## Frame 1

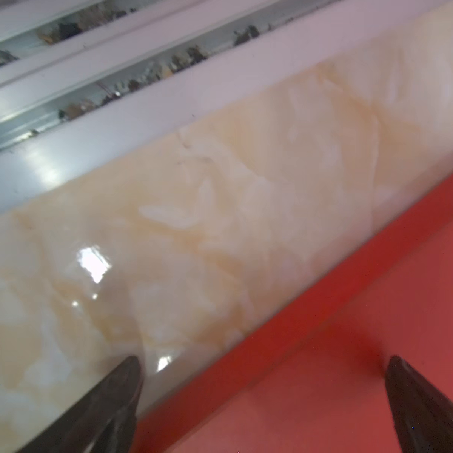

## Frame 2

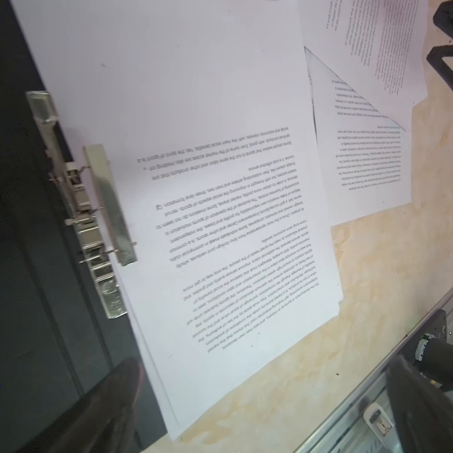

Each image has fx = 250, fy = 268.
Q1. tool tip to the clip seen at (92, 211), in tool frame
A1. 4.1 inches to the left, 0.9 inches up and 3.4 inches forward, relative to the hand.

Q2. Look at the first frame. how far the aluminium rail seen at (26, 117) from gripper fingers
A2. 4.7 inches from the fingertips.

